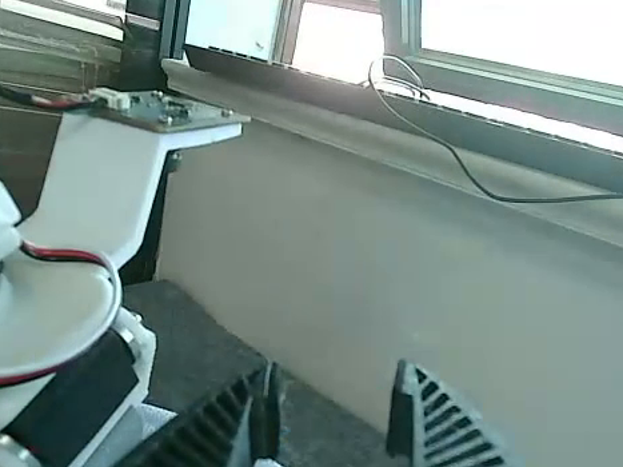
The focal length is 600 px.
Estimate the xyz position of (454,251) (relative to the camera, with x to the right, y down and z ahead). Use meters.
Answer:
(0.114, 0.014, 0.479)

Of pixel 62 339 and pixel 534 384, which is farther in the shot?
pixel 534 384

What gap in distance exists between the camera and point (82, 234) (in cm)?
17.2

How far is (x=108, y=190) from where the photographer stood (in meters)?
0.173

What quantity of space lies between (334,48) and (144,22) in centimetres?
51.3

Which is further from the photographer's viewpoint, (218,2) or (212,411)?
(218,2)

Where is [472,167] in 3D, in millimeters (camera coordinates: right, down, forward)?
(113, -46, 420)

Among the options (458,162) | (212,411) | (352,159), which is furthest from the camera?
(352,159)

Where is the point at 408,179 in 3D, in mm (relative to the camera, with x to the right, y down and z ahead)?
(81, -45, 499)

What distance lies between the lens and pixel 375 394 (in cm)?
54.6

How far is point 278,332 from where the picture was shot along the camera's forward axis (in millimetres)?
622

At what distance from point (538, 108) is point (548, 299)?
1.306 ft

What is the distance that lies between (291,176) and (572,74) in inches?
15.31

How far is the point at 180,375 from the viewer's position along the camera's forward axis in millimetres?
561

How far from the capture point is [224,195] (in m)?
0.655

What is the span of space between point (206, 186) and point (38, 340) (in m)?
0.548

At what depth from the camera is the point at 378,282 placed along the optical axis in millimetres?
531

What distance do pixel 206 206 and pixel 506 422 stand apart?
0.389m

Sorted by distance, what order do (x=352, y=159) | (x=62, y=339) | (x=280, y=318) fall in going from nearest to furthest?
1. (x=62, y=339)
2. (x=352, y=159)
3. (x=280, y=318)

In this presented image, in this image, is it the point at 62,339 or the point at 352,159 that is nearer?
the point at 62,339

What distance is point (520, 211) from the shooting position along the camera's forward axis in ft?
1.343

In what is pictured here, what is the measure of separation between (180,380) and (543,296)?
0.326 meters

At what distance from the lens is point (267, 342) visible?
0.635m
